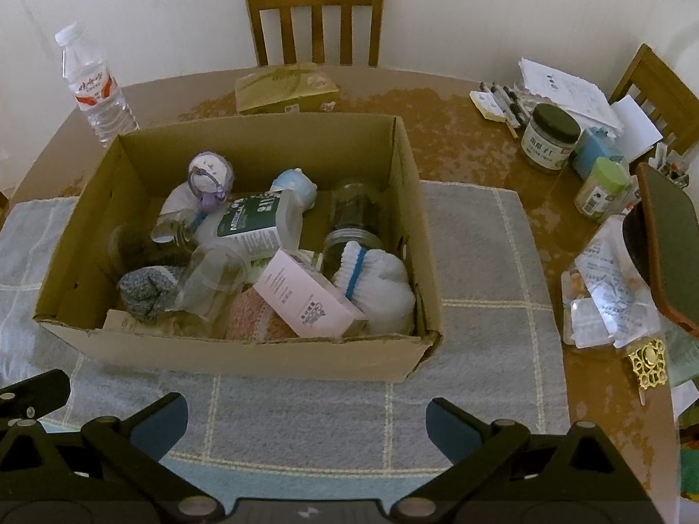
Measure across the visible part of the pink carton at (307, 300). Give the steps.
True span ≈ 4.1 cm
Endpoints: (286, 323), (327, 280)
Span in the image = √((327 − 286)² + (323 − 280)²) = 59 px
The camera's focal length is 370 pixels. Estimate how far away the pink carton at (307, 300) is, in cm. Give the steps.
Distance = focal length × true span ÷ span in the image = 370 × 4.1 ÷ 59 = 25.7 cm
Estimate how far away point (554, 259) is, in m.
0.34
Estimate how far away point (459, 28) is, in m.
0.75
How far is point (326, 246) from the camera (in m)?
0.31
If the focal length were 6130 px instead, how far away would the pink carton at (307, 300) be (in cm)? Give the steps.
Distance = focal length × true span ÷ span in the image = 6130 × 4.1 ÷ 59 = 426.0 cm
